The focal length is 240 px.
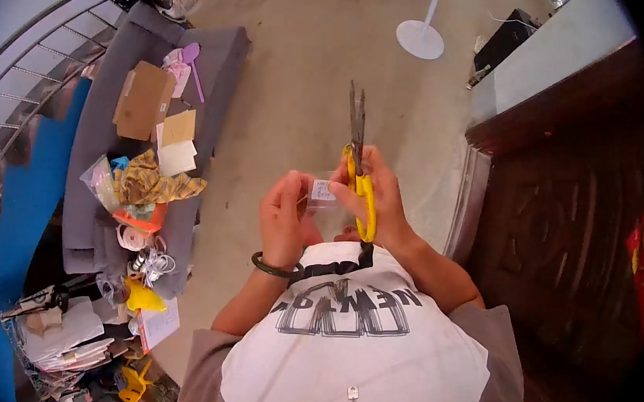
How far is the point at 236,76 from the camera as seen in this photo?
53.00 inches

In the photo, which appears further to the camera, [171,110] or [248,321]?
[171,110]

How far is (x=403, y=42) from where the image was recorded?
1.425 m

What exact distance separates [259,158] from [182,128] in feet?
1.680

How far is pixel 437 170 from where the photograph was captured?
1.426m

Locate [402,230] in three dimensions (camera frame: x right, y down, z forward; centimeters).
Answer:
(9.6, 3.5, 27.6)

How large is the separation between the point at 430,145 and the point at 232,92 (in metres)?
1.332

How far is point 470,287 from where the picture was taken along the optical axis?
1.055 feet

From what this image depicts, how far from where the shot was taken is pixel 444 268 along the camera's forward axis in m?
0.304

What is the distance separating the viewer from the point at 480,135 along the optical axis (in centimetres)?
132.2

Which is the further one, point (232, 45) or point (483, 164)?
point (483, 164)

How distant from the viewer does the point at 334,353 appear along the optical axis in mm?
195

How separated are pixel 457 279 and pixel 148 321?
180.4cm

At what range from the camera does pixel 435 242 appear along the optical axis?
1450 millimetres

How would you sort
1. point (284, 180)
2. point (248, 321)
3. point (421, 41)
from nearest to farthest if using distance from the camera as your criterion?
1. point (284, 180)
2. point (248, 321)
3. point (421, 41)

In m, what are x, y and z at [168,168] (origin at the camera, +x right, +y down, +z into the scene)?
(-0.888, -0.191, 1.183)

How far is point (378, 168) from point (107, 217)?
5.005ft

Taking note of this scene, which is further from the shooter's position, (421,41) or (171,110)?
(421,41)

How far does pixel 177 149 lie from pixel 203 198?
1.234 ft

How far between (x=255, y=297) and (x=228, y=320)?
67 mm

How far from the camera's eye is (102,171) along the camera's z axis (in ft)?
3.104

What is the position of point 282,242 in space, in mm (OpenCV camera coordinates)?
(-46, 49, 279)

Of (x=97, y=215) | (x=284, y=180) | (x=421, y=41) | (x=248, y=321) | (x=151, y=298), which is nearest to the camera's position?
(x=284, y=180)
